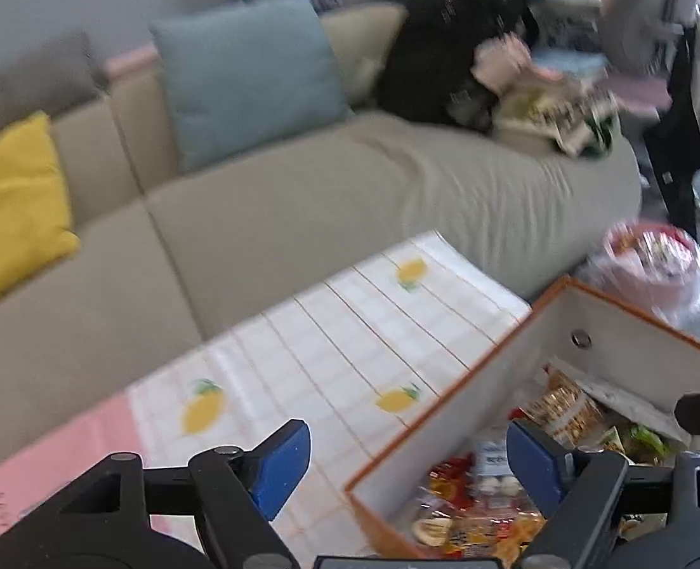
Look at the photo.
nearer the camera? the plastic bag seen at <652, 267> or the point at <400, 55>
The plastic bag seen at <652, 267>.
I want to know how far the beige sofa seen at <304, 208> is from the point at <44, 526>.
78.0cm.
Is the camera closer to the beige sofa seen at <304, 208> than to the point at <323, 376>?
Nope.
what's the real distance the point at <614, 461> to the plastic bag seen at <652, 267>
91.3cm.
